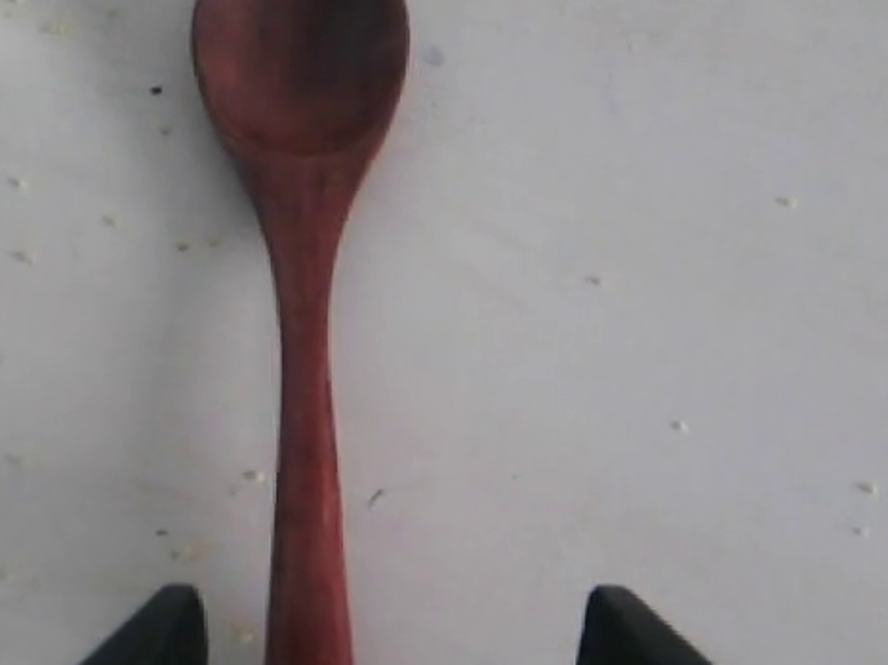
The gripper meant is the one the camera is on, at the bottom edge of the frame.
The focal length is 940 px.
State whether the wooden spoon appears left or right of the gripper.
Left.
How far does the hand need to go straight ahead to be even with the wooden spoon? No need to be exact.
About 9 cm.
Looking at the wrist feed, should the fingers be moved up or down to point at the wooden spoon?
Up.
